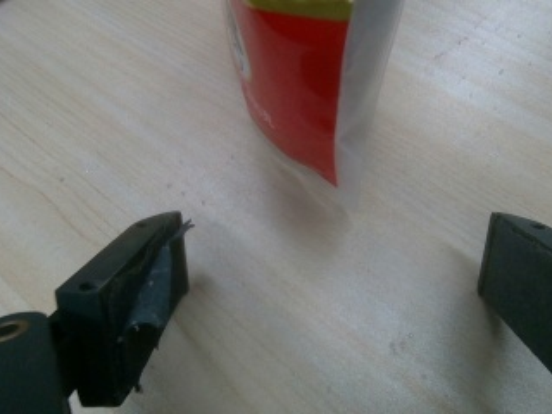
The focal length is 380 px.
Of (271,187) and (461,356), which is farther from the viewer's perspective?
(271,187)

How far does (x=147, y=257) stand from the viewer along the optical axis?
0.247 ft

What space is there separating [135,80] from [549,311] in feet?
0.499

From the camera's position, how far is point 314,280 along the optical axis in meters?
0.108

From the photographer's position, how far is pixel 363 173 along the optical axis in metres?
0.124

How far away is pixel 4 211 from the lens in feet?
0.414

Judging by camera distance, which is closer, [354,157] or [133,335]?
[133,335]

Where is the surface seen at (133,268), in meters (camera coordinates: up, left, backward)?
(-0.011, 0.026, -0.071)

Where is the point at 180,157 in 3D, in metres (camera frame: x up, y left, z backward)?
(0.017, 0.033, -0.131)

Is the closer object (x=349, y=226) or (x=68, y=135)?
(x=349, y=226)

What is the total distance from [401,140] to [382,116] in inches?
0.48

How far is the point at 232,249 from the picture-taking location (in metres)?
0.114

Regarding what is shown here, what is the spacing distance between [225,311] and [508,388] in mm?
76

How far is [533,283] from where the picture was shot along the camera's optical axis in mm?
69

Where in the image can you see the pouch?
[304, 78]

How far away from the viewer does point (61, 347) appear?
2.36 inches

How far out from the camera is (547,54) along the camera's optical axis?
0.145 meters

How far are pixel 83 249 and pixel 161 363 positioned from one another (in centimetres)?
4.4
